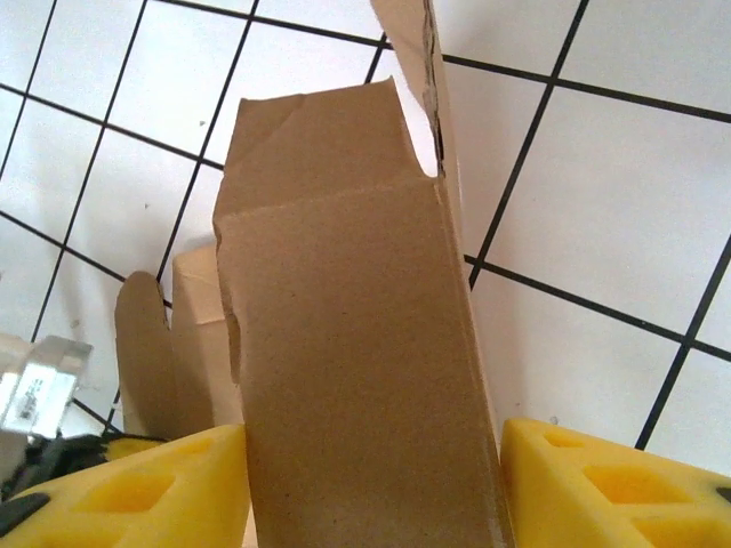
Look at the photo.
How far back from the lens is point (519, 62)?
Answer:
23.5 cm.
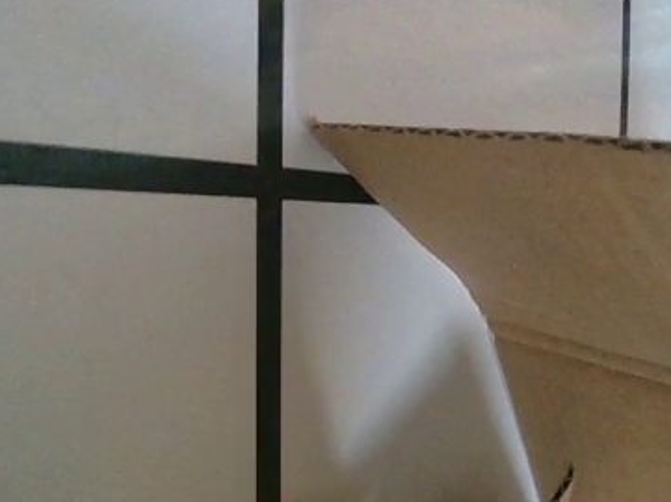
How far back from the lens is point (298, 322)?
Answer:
9.4 cm.
